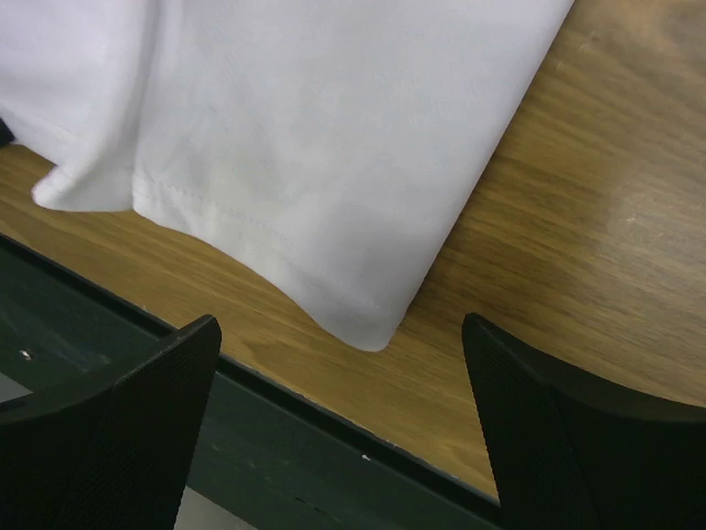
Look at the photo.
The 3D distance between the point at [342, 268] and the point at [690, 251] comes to 10.6 centimetres.
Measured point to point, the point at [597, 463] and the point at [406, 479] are 16.2 centimetres apart.
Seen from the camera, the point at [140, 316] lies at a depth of 23.3 centimetres.
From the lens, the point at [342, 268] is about 15.6 centimetres away.
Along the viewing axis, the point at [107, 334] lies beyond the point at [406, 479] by 3.9 centimetres.
